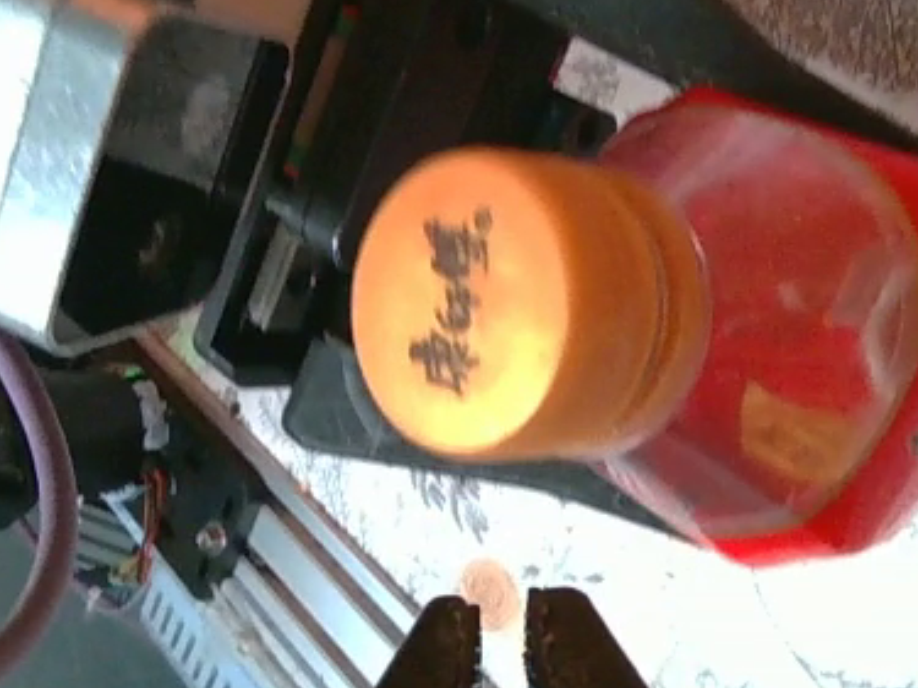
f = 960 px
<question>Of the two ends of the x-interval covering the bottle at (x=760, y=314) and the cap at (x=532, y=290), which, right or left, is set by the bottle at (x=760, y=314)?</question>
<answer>Right.</answer>
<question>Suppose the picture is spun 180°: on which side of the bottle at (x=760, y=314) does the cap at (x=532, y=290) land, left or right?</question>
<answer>Right.</answer>
